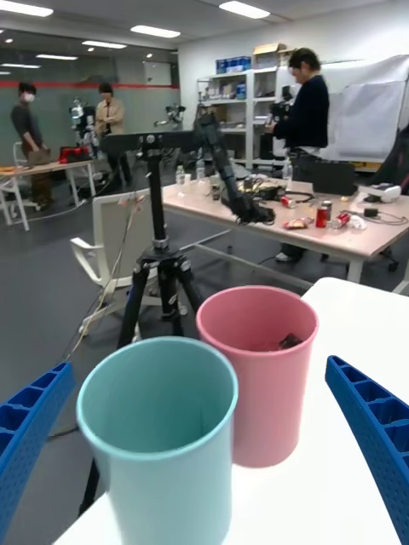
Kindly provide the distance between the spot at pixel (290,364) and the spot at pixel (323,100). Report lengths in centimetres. 289.8 centimetres.
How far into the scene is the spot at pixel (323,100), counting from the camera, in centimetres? 270.4 centimetres.
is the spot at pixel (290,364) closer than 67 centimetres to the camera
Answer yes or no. Yes.
